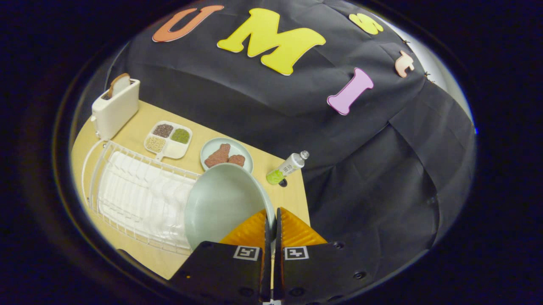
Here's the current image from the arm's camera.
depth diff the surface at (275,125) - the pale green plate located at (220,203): 481 millimeters
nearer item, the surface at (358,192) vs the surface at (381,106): The surface at (381,106)
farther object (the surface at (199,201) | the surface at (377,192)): The surface at (377,192)
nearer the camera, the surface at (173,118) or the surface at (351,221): The surface at (173,118)
